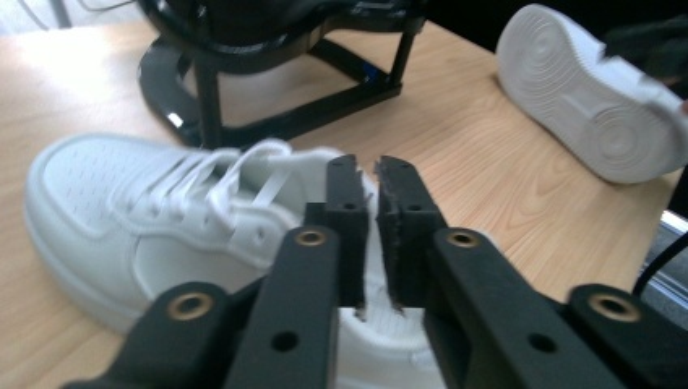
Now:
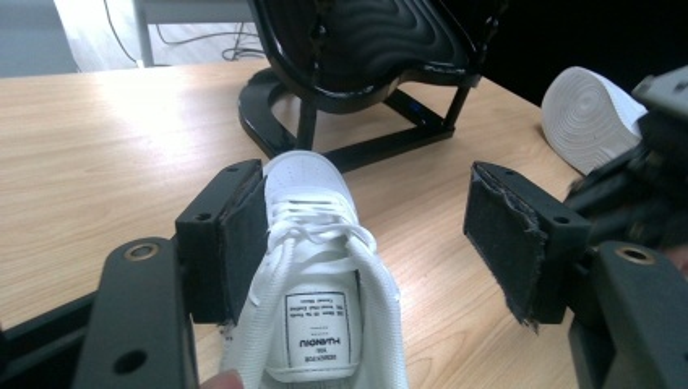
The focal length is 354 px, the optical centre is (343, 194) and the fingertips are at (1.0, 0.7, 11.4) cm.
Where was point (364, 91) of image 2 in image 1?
[275, 43]
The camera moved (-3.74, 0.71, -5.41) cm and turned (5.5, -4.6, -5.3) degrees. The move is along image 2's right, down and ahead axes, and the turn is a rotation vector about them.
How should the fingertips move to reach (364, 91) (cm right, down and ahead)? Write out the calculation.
Same point in image 1: (275, 43)
Lens distortion: small
With the camera's turn undone = (275, 43) rotated by (-5.5, 4.6, 5.3) degrees = (318, 79)
Parallax in x = 318 - 364 = -46 px
Pixels from centre = 318 - 343 = -25 px
Depth = (focal length * move right - pixels from centre * move ahead) / parallax = (354 * (-3.74) - (-25) * (-5.41)) / (-46) = (-1323.96 - 135.25) / (-46) = -1459.21 / (-46) = 31.7 cm
Right of the camera = (x - centre x) * depth / focal length = (364 - 343) * 31.7 / 354 = 1.9 cm
Down from the camera = (y - centre y) * depth / focal length = (91 - 194) * 31.7 / 354 = -9.2 cm
Offset = (right, down, depth) - fingertips = (1.9, -9.2, 31.7) - (1.0, 0.7, 11.4) = (0.9, -9.9, 20.3) cm
Between the fingers? no
